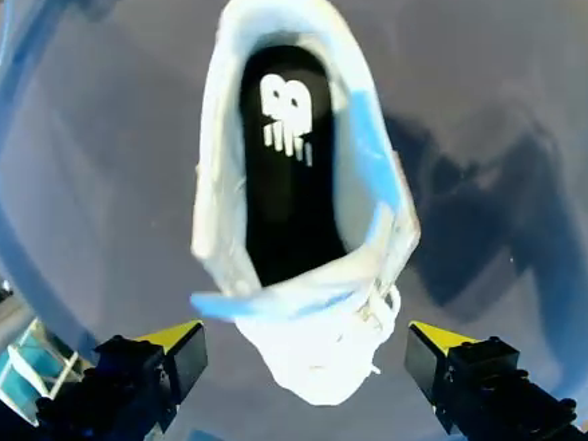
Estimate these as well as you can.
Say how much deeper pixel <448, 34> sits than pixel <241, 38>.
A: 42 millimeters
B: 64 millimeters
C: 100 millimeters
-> B: 64 millimeters
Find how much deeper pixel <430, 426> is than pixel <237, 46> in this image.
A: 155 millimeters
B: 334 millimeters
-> A: 155 millimeters
